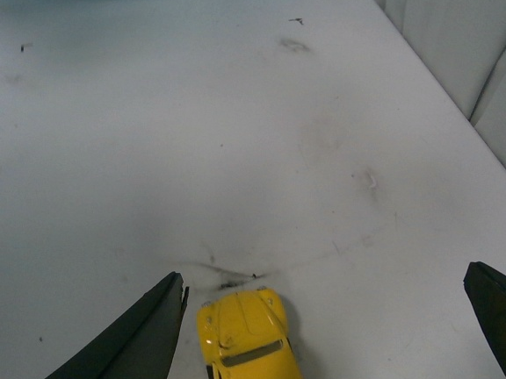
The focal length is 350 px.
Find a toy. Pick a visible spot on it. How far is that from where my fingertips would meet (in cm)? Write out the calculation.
Where the fingertips would meet: at (308, 274), depth ≈ 10.0 cm
Toy: at (248, 341), depth ≈ 16.3 cm
Forward = object depth − fingertip depth = 16.3 − 10.0 = 6.3 cm
Right of the fingertips ≈ -2.3 cm
Down from the fingertips ≈ 4.5 cm
Distance = √(forward² + right² + down²) = √(6.3² + (-2.3)² + 4.5²) = 8.1 cm
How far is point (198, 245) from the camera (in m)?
0.221
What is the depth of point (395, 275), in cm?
22.3
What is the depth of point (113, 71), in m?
0.306
